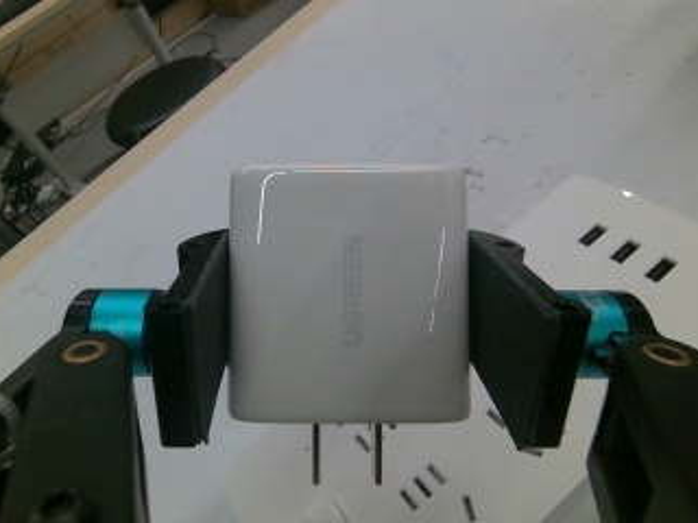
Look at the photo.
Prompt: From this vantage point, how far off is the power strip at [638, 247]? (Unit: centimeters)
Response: 20.3 centimeters

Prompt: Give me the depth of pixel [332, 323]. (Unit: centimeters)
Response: 8.3 centimeters

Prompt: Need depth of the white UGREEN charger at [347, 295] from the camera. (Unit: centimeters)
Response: 8.3 centimeters

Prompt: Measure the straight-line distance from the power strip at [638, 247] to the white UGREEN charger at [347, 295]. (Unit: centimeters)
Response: 16.8 centimeters

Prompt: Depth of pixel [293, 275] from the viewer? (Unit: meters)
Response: 0.084 meters

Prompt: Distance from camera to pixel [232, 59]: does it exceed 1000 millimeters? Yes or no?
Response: yes

